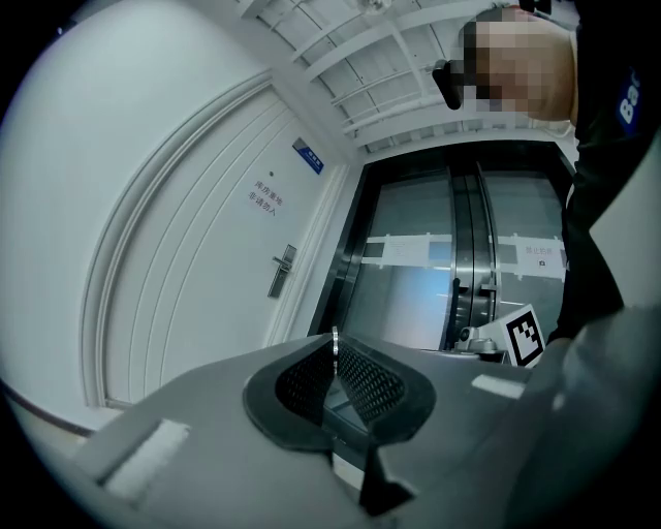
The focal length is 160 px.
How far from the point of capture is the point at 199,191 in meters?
0.533

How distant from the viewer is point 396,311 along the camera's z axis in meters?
0.932

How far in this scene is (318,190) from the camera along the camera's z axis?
44.64 inches

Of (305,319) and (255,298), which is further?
(305,319)

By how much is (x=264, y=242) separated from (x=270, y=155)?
0.528 m

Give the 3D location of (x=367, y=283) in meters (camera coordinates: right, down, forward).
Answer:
(0.254, 0.167, 1.135)

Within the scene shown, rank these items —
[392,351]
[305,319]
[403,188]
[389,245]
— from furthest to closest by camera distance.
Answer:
[403,188] > [389,245] > [305,319] > [392,351]

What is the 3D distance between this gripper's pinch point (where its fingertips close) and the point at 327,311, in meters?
1.049

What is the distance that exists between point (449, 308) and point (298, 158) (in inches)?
52.58

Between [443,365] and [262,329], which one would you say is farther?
[262,329]

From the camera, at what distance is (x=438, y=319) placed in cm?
76.4

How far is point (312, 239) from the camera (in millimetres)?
1049

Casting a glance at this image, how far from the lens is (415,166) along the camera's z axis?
4.535 ft

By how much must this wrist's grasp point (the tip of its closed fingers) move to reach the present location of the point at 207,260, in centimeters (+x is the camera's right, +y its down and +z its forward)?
(-57.3, -5.5, 47.8)

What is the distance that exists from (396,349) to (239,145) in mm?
1020

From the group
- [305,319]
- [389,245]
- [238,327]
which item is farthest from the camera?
[389,245]

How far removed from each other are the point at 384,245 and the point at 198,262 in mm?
1192

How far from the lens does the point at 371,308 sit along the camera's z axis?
103.2 centimetres

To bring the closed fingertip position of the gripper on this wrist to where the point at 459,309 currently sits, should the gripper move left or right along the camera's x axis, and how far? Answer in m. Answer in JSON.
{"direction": "right", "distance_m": 0.689}

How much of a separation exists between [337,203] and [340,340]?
1.279 metres

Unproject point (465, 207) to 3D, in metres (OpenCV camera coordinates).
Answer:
(0.973, -0.398, 0.907)

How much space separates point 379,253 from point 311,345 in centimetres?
116.6

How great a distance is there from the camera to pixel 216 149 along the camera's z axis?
55.1 cm

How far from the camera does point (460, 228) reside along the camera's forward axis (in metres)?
0.879

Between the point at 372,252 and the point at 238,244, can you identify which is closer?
the point at 238,244

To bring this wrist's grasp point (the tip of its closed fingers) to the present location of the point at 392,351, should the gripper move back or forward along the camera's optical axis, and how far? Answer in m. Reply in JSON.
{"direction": "back", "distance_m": 0.030}

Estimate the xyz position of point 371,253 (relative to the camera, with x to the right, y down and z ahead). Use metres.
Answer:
(0.309, -0.061, 1.233)
